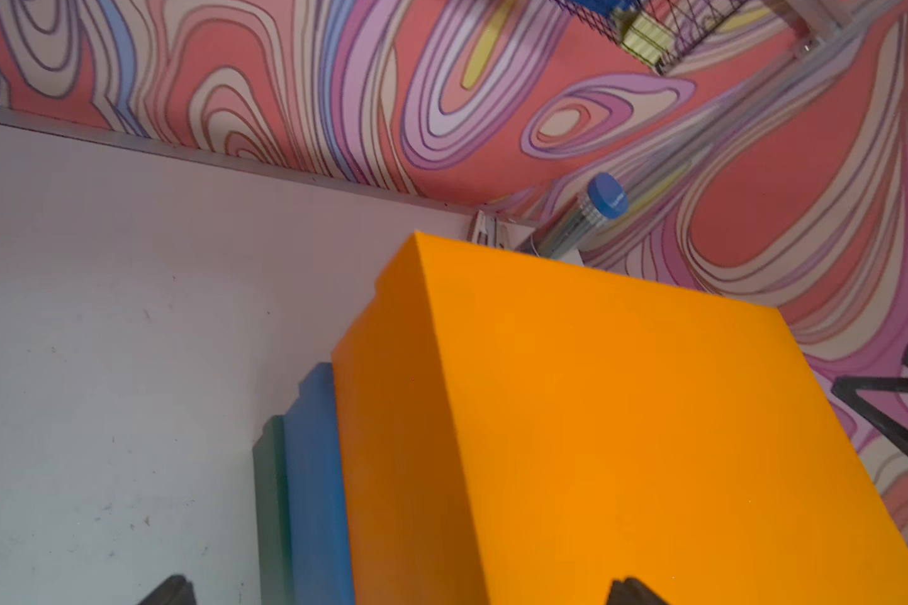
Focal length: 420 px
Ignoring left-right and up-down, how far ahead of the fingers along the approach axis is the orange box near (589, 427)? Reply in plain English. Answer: The remaining forward travel before the fingers are even with the orange box near (589, 427) is 8.6 cm.
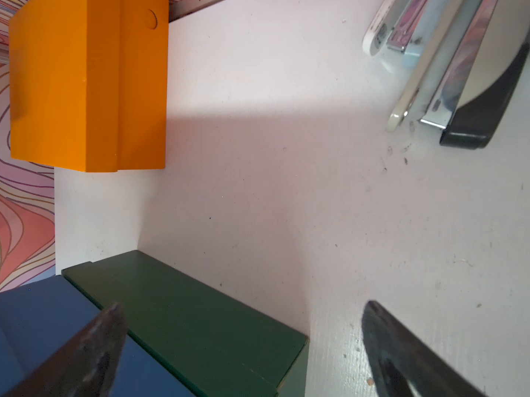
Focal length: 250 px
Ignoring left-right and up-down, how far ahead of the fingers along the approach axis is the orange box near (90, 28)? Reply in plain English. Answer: The remaining forward travel before the fingers are even with the orange box near (90, 28) is 28.5 cm.
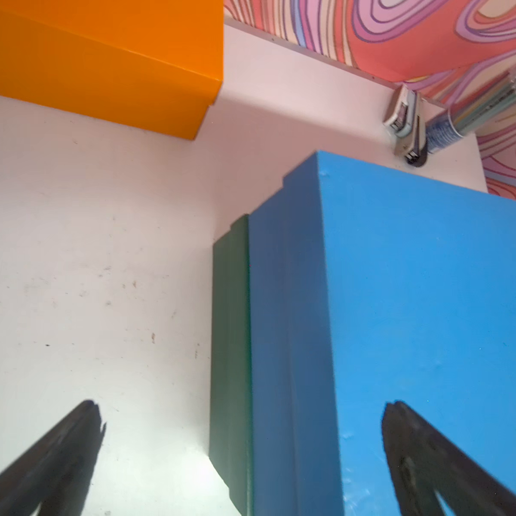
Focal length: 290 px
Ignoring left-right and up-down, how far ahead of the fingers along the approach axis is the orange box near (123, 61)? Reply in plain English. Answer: The remaining forward travel before the fingers are even with the orange box near (123, 61) is 27.4 cm.
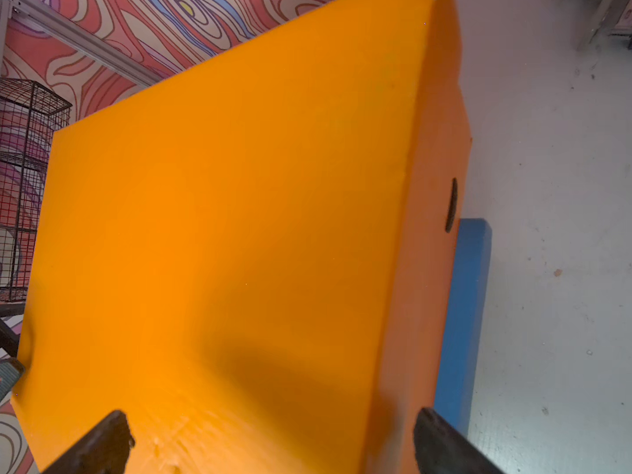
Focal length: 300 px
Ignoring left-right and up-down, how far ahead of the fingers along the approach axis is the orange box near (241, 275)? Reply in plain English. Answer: The remaining forward travel before the fingers are even with the orange box near (241, 275) is 3.7 cm.
